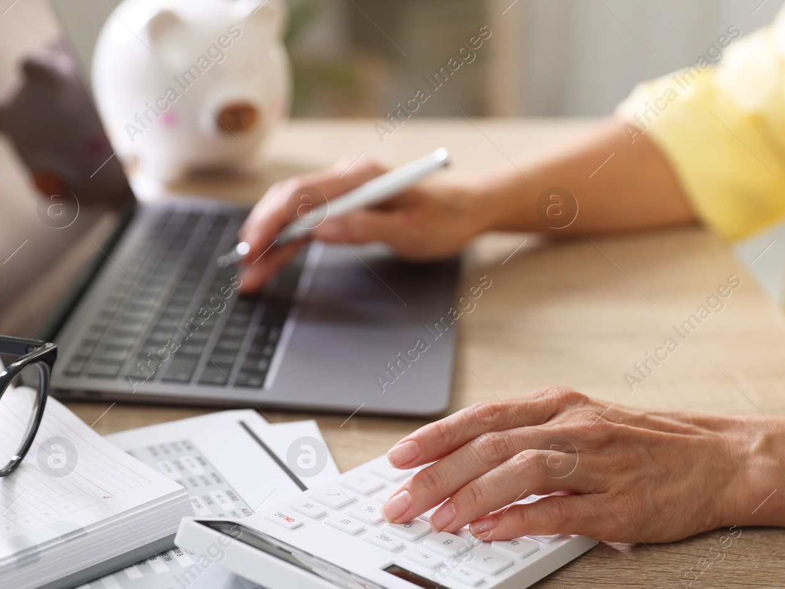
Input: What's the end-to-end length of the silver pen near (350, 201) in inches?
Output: 5.8
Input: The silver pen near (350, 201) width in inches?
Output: 0.4
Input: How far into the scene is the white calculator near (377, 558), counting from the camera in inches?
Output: 18.9
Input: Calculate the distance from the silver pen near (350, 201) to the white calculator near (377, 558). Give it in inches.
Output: 10.9
